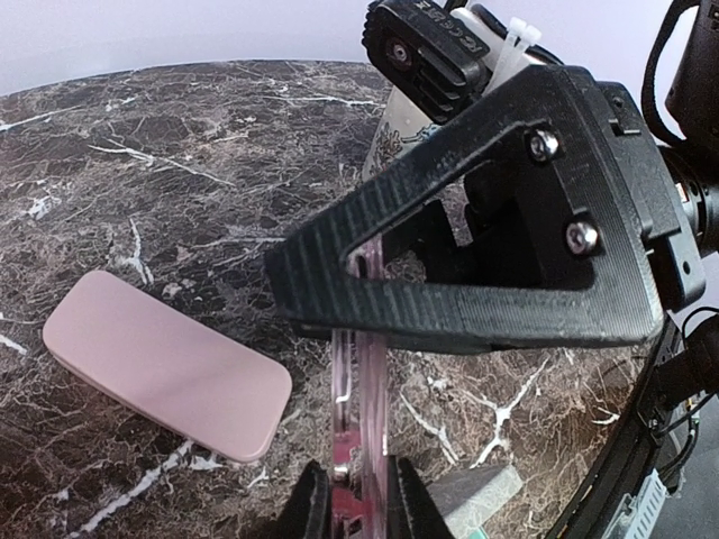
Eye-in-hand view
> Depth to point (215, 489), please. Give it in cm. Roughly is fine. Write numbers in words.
Twenty centimetres.
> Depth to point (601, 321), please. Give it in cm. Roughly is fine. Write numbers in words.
Six centimetres.
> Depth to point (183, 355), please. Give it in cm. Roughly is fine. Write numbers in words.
Twenty-two centimetres.
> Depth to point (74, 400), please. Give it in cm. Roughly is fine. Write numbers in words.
Twenty centimetres.
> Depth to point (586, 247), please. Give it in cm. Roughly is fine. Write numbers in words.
Seven centimetres.
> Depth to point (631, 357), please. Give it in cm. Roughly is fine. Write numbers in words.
Forty-two centimetres.
